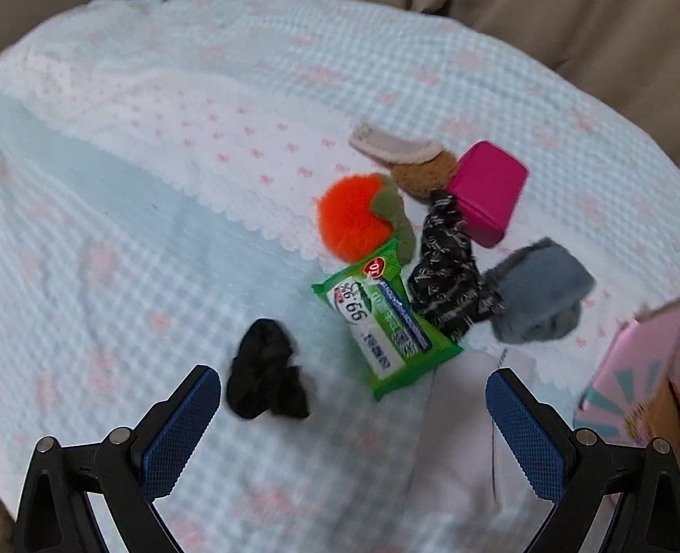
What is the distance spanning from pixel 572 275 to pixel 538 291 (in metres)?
0.04

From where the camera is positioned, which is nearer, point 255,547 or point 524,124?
point 255,547

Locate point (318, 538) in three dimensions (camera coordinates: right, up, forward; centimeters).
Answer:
(-2.0, -20.7, 18.7)

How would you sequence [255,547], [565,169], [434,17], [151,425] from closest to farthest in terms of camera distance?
[151,425] → [255,547] → [565,169] → [434,17]

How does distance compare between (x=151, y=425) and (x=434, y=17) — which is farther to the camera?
(x=434, y=17)

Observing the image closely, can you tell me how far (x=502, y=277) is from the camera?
0.23 meters

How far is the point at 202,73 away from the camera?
37.3cm

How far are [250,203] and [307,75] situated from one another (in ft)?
0.72

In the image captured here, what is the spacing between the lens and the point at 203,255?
0.888ft

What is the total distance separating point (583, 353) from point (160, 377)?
40.0cm

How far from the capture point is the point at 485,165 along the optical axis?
0.886 feet

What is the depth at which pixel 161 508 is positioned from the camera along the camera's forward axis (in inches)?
7.37

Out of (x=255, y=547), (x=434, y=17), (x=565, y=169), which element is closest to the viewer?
(x=255, y=547)

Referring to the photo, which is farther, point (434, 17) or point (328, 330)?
point (434, 17)

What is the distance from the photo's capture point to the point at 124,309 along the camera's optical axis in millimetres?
248

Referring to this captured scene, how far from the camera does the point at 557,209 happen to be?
30.1 cm

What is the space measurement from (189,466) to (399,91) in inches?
18.35

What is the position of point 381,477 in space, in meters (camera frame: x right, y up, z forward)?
(0.031, -0.156, 0.209)

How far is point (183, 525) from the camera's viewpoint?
0.602 ft

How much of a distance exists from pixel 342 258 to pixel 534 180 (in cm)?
25.5

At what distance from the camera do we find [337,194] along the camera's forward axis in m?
0.24

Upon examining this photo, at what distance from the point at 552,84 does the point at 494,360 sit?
0.43 metres

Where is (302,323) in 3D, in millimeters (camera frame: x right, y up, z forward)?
(-30, -37, 252)
